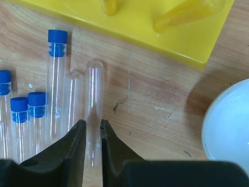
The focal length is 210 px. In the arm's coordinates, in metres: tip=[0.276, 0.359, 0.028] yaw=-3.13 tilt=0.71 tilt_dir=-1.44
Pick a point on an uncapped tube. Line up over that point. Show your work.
Uncapped tube: at (93, 85)
Where the gripper would land: (94, 123)
Error right in the picture ≈ 0.000 m
Error up in the picture ≈ 0.029 m
Picture right, in the arm's axes = (cos(yaw), sin(yaw)) = (cos(-3.13), sin(-3.13)) = (-1.000, -0.012)
Picture up, in the arm's axes = (-sin(yaw), cos(yaw)) = (0.012, -1.000)
Move = error right × picture right + error up × picture up = 0.000 × (-1.000, -0.012) + 0.029 × (0.012, -1.000) = (0.000, -0.029) m
Goal = tip + move = (0.276, 0.359) + (0.000, -0.029) = (0.276, 0.330) m
Length of the move = √(0.000² + (-0.029)²) = 0.029 m
Lined up already (within 0.02 m)? 0.029 ≥ 0.02, so no
